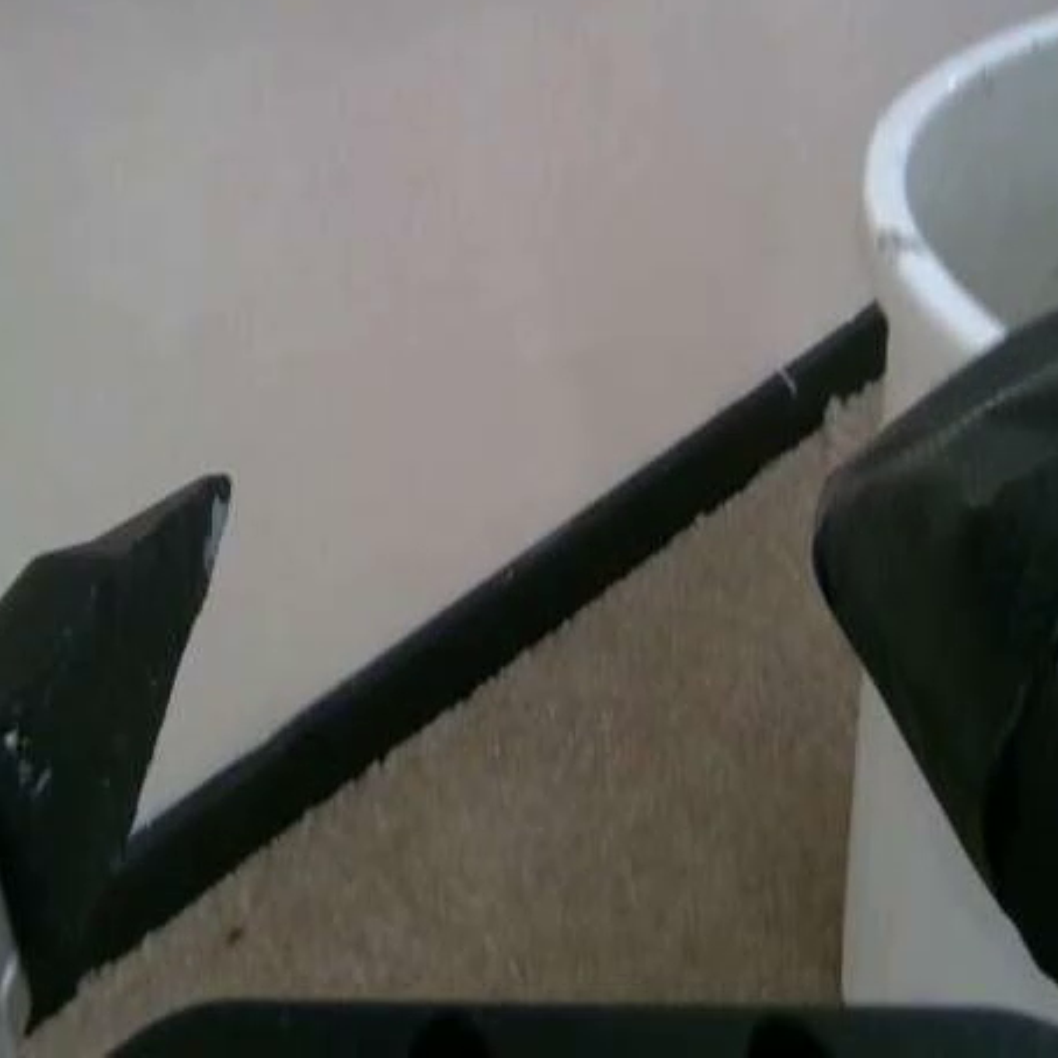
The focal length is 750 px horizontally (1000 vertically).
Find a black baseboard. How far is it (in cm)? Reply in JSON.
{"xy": [467, 644], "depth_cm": 46.7}
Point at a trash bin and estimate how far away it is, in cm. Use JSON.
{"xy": [1040, 171], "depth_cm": 24.5}
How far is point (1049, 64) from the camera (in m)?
0.236
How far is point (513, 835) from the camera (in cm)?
41.6
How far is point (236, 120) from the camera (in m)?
0.303
